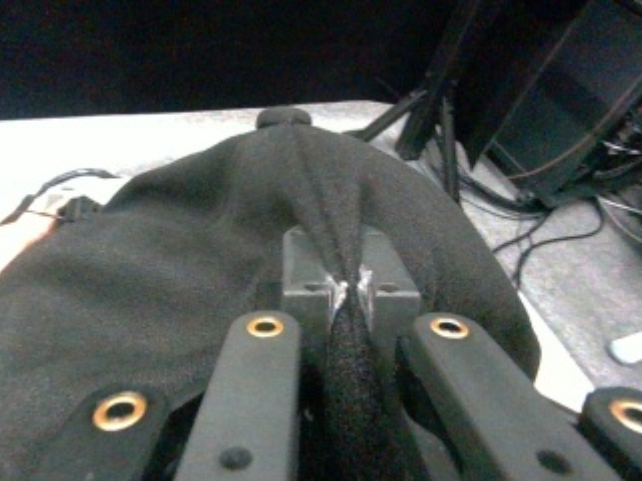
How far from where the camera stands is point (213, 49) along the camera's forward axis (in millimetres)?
1387

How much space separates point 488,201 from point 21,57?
169.3 cm

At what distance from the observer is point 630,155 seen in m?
1.835

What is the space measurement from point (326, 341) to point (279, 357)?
0.063 ft

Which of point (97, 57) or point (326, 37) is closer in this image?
point (97, 57)

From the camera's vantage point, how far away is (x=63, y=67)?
123.9 cm

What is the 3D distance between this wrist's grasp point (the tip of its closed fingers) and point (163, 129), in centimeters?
151.7

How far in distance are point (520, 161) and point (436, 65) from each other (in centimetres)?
54.0

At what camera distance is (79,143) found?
1.338 metres

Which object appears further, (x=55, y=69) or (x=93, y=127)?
(x=93, y=127)

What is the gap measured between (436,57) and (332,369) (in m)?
1.642

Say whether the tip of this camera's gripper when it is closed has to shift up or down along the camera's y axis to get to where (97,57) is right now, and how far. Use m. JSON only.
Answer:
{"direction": "up", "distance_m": 0.560}

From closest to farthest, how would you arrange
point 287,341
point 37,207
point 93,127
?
point 287,341 < point 37,207 < point 93,127

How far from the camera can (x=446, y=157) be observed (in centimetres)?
168.9

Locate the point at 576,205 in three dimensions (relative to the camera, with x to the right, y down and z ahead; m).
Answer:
(1.075, -0.148, 1.918)

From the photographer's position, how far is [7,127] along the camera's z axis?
1.312 metres

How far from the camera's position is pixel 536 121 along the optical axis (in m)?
1.666

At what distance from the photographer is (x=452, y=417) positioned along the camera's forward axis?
2.39 inches

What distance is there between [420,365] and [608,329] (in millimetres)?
1725

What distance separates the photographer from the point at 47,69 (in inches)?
48.36

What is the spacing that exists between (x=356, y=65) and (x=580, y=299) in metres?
1.158

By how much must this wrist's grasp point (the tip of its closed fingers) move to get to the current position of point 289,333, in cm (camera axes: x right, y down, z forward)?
(-0.6, 0.9, -3.9)

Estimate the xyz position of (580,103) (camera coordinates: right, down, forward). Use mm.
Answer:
(850, -452, 1493)

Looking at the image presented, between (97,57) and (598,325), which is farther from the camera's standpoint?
(598,325)

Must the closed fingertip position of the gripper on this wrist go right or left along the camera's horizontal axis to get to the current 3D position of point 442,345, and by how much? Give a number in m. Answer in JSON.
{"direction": "right", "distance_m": 0.019}

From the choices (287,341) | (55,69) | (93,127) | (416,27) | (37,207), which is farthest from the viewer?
(416,27)

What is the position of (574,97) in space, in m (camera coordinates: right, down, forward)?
(0.839, -0.477, 1.506)
